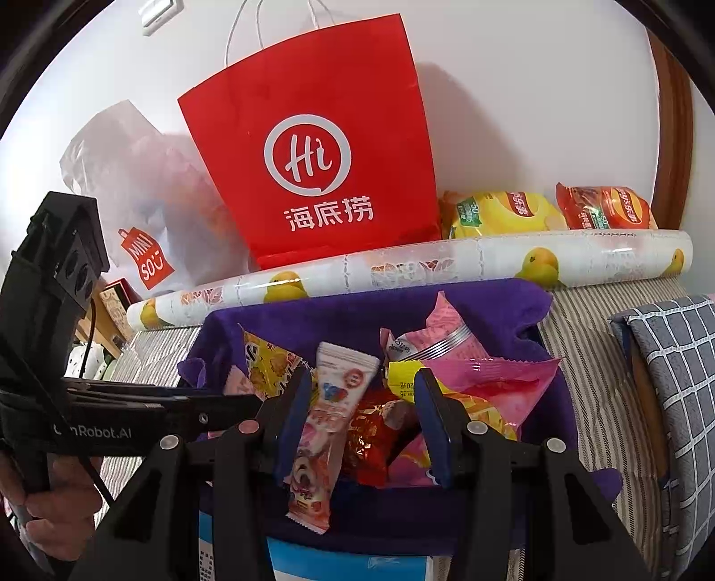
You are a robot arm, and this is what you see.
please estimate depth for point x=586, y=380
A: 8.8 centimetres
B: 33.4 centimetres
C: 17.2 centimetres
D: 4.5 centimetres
C
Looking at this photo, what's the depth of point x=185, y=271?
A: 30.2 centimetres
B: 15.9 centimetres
A
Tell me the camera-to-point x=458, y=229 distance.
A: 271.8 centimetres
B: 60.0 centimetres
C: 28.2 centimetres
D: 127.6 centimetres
C
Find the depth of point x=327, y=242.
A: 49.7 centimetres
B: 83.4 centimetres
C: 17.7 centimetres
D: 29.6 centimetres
D
